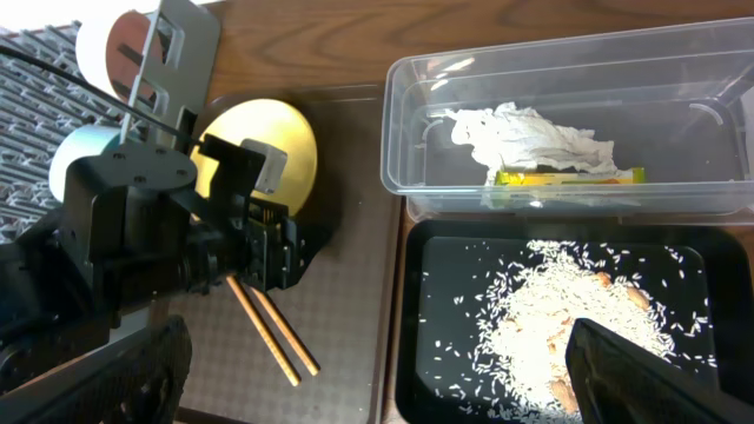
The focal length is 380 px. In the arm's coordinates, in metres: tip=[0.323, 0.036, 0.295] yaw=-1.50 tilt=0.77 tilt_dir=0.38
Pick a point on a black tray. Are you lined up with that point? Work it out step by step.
Black tray: pixel (441, 258)
Where the gripper would land if lowered vertically: (464, 333)
Error right in the image ≈ -0.019 m
Error up in the image ≈ 0.075 m
Image right, in the arm's axes = (cos(yaw), sin(yaw)) = (cos(-1.50), sin(-1.50)) = (0.071, -0.997)
Image up, in the arm's axes = (-sin(yaw), cos(yaw)) = (0.997, 0.071)
Move = error right × image right + error up × image up = -0.019 × (0.071, -0.997) + 0.075 × (0.997, 0.071) = (0.073, 0.024) m
New position = tip + move = (0.323, 0.036) + (0.073, 0.024) = (0.396, 0.060) m
Distance to move = √(0.073² + 0.024²) = 0.077 m
Lined up (within 0.02 m)? 0.077 ≥ 0.02, so no
